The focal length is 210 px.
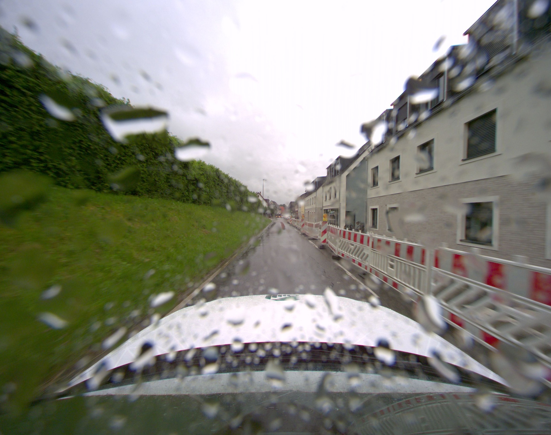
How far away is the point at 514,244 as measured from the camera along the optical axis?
5.77m

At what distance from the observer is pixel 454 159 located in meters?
7.81

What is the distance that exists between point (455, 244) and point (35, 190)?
481 inches

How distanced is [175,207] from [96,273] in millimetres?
5780

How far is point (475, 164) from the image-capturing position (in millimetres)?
6972

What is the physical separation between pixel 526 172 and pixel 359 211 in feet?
57.0

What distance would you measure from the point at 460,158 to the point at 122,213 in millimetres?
11295

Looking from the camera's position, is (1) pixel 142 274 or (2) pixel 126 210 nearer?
(1) pixel 142 274

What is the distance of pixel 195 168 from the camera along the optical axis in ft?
48.4

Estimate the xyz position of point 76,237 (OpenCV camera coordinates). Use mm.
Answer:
(-3794, 388, 3850)

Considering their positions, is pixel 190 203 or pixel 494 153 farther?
pixel 190 203

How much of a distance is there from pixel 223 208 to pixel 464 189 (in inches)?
666

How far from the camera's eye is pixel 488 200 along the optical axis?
21.3 ft

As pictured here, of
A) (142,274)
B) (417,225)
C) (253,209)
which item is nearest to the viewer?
(142,274)

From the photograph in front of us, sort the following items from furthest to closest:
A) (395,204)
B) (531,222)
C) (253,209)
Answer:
(253,209)
(395,204)
(531,222)

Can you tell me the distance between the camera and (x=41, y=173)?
208 inches

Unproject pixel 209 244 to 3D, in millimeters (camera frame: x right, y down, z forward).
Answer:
(-2645, 1040, 7782)

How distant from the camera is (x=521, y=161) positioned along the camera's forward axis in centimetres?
563

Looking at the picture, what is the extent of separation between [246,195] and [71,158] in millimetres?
27763

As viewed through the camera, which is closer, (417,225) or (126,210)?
(126,210)

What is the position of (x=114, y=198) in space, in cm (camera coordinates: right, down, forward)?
(-523, -57, 652)

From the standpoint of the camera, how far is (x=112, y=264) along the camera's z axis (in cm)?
374

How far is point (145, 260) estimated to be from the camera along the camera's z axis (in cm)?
442
